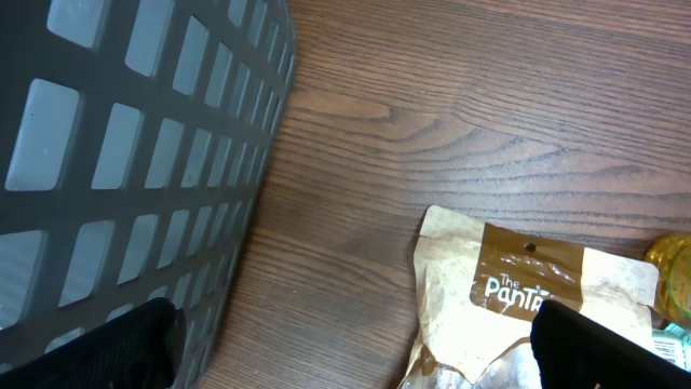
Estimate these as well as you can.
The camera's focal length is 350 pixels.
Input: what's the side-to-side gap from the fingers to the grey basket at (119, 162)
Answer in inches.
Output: left 2.9
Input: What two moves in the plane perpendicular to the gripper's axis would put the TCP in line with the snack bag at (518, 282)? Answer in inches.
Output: right 4.6, down 3.3
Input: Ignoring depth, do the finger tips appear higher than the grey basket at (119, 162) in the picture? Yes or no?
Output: No
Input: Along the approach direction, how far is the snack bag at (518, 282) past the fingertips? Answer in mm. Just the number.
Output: 115
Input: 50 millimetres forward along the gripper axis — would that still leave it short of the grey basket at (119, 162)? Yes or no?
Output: No
